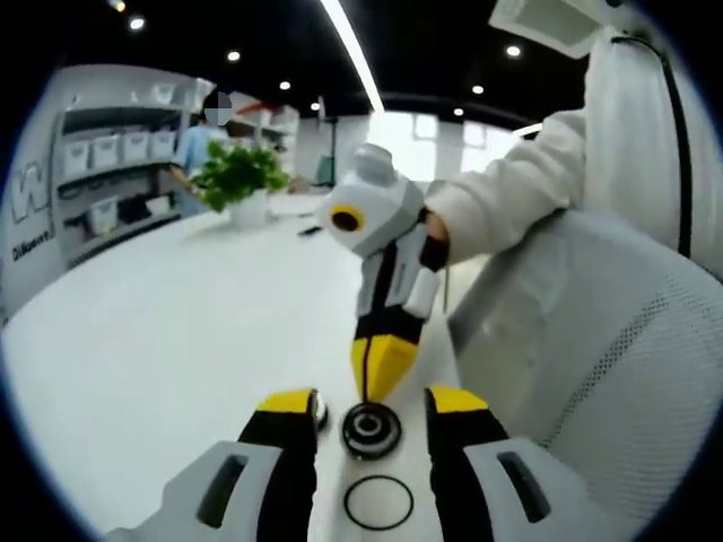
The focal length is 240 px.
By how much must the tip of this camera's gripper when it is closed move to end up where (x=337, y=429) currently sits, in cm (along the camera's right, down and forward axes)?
(-2.7, 5.9, 4.2)

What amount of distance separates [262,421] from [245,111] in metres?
4.284

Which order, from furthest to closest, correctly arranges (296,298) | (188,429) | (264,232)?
(264,232) > (296,298) > (188,429)

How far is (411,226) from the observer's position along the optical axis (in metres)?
0.185

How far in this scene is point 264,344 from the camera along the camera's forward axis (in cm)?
23.9

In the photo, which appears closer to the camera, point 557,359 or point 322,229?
point 557,359

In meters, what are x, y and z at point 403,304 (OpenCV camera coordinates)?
(0.024, 0.018, 0.158)

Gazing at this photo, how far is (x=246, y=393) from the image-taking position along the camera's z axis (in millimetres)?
177

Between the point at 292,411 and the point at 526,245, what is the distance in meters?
0.287

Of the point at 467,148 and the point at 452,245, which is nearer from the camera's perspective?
the point at 452,245

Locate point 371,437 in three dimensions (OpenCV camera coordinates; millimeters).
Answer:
(3, 108, 137)

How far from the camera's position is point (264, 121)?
109.56 inches

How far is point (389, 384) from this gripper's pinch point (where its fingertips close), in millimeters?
39

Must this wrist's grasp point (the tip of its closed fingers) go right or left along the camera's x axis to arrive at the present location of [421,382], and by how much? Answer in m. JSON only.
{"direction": "right", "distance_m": 0.048}

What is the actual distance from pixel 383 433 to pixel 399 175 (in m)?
0.197

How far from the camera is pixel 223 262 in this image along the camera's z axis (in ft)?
1.484

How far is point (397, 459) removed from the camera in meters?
0.135

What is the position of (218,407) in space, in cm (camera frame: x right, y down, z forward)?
(-12.8, 11.2, 15.5)

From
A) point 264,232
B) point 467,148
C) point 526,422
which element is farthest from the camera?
point 467,148

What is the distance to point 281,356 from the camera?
0.746ft

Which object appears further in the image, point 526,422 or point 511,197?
point 511,197

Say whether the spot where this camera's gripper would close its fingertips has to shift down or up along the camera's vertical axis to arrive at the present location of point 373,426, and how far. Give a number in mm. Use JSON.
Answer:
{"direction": "down", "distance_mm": 46}

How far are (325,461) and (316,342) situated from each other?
0.138 m

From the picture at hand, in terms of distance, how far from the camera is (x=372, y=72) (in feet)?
9.843

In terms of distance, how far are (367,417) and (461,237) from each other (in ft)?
0.588

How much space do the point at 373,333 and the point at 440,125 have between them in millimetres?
5281

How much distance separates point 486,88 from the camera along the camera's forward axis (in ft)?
9.135
